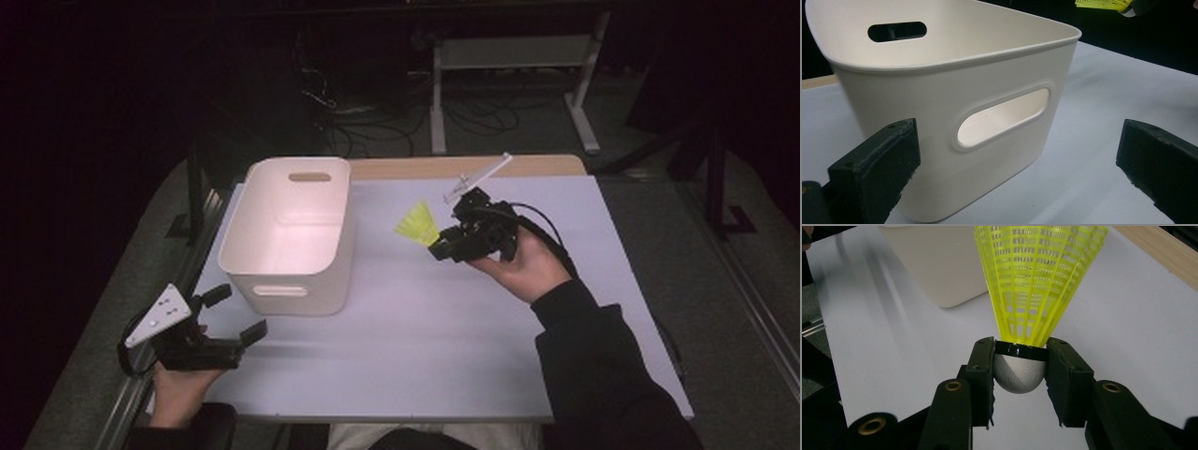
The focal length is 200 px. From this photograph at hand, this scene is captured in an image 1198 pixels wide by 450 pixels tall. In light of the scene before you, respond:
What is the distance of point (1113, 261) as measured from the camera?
1.086 feet

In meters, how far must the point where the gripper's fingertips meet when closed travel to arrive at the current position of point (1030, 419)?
0.156

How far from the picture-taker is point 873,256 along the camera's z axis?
36.7 centimetres

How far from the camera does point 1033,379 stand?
88 mm

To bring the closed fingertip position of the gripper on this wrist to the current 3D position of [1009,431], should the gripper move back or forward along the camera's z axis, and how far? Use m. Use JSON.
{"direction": "forward", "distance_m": 0.121}

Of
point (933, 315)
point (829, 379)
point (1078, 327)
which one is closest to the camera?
point (1078, 327)

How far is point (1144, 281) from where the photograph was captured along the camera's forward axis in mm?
310

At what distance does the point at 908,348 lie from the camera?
0.288m

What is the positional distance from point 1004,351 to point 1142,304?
300 mm

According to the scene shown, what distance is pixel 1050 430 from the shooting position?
0.758 feet

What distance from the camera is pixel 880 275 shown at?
1.146 ft

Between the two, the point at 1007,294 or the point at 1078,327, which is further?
the point at 1078,327

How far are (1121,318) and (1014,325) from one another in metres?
0.265

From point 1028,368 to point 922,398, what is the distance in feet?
0.694

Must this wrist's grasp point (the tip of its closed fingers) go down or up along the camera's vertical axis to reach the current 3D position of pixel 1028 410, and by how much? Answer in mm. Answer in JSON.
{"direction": "down", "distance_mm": 80}

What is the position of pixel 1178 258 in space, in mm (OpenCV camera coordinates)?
(313, -140, 354)

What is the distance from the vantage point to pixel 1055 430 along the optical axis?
9.08 inches

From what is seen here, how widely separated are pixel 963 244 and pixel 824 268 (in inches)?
12.28

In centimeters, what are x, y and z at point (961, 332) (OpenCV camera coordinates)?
(-5.5, -0.9, 29.3)

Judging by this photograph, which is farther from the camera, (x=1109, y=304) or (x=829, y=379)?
(x=829, y=379)

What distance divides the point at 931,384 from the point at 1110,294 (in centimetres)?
28.8

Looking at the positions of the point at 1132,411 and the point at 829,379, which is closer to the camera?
the point at 1132,411

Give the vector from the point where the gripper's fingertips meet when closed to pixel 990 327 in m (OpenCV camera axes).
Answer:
(-0.021, -0.022, 0.180)

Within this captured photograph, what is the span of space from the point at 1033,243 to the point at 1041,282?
0.043ft

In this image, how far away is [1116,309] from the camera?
292mm

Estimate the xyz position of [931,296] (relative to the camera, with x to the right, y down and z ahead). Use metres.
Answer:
(-0.092, -0.056, 0.273)

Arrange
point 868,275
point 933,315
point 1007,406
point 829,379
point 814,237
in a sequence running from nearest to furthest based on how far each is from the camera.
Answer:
point 1007,406 → point 933,315 → point 868,275 → point 814,237 → point 829,379
